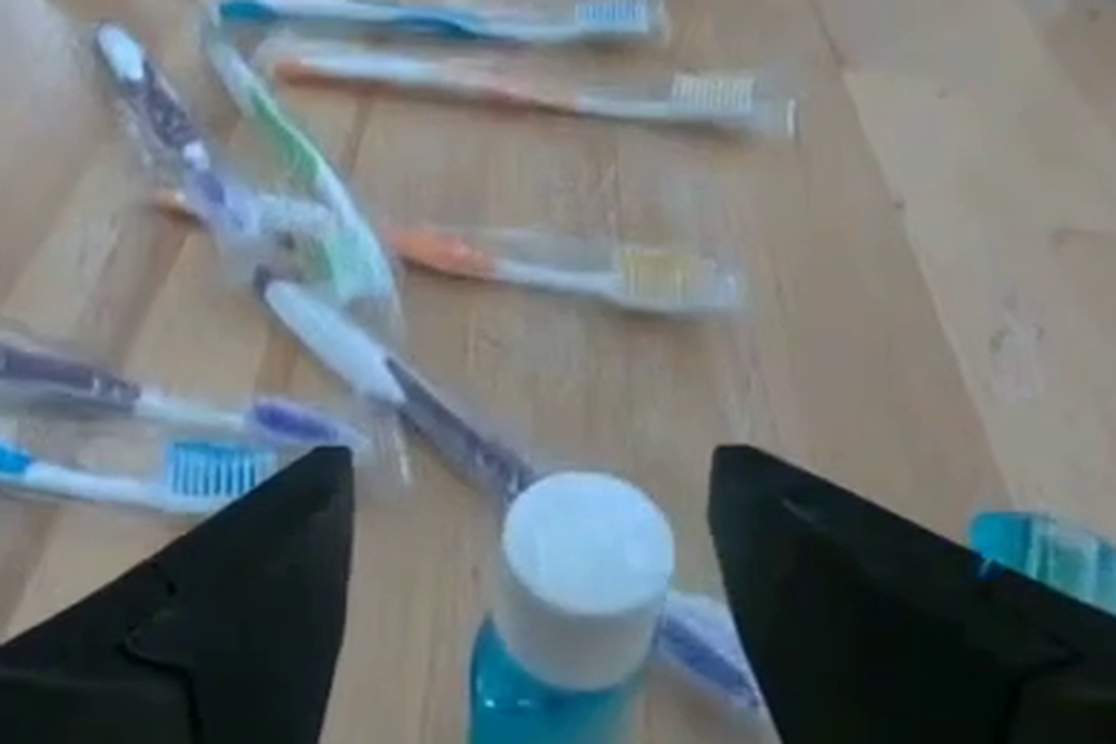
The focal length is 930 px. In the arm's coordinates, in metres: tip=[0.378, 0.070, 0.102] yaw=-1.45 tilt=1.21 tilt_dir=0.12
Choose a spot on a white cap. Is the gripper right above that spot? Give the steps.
White cap: pixel (588, 553)
Where the gripper would land: (525, 548)
Gap right in the picture ≈ 0.008 m
Gap up in the picture ≈ -0.001 m
Picture right, in the arm's axes = (cos(yaw), sin(yaw)) = (cos(-1.45), sin(-1.45)) = (0.121, -0.993)
Picture up, in the arm's axes = (-sin(yaw), cos(yaw)) = (0.993, 0.121)
Move = gap right · picture right + gap up · picture up = 0.008 · (0.121, -0.993) + (-0.001) · (0.993, 0.121) = (0.000, -0.008) m
New position = tip + move = (0.378, 0.070) + (0.000, -0.008) = (0.378, 0.062) m
Length of the move = √(0.000² + (-0.008)²) = 0.008 m
Lined up (within 0.02 m)? 0.008 < 0.02, so yes
